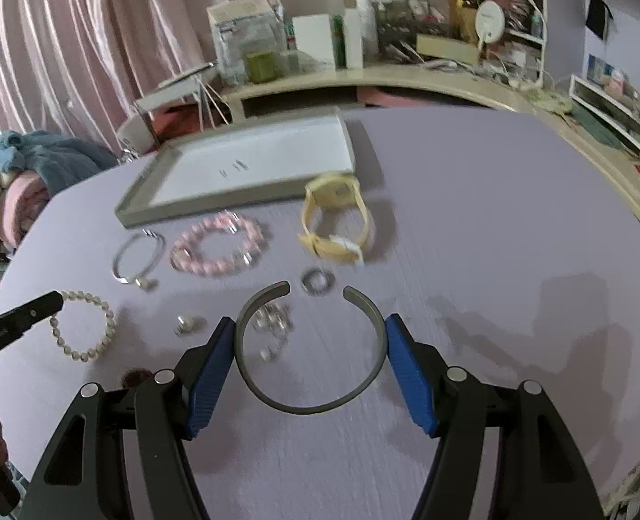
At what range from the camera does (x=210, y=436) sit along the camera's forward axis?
14.4 centimetres

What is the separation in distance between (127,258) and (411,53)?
3.121ft

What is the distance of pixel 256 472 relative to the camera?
129mm

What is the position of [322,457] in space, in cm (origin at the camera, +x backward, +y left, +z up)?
(-13.3, -0.3, -11.6)

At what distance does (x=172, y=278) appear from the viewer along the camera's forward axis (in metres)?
0.233

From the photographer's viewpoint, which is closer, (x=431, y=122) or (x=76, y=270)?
(x=76, y=270)

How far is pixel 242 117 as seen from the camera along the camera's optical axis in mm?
676

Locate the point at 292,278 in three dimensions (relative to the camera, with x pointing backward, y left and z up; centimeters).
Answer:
(-21.9, 2.1, -1.4)

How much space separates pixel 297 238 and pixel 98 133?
1287 mm

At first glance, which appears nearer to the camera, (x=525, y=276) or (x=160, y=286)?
(x=525, y=276)

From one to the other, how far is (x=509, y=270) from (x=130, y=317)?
335mm

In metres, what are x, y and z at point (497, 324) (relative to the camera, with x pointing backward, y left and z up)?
(-0.169, -0.129, -0.048)

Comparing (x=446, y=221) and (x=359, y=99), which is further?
(x=359, y=99)

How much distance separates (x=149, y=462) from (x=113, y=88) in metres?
1.297

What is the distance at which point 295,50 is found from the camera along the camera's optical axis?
2.098ft

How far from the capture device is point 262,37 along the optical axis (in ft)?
1.952

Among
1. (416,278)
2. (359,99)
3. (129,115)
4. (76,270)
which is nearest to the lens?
(416,278)

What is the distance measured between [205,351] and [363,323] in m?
0.122

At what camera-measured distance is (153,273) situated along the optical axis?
240mm

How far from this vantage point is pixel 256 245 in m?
0.239

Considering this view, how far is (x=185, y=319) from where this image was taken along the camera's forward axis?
19.6cm

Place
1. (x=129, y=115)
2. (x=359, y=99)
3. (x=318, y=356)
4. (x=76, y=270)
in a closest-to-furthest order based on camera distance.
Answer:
(x=318, y=356), (x=76, y=270), (x=359, y=99), (x=129, y=115)

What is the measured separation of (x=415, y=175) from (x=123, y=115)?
1211 millimetres
